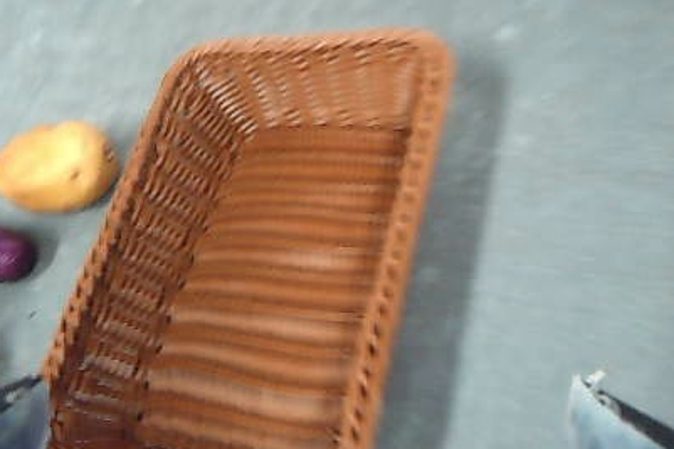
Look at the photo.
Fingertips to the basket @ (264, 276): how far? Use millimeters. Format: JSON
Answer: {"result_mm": 334}
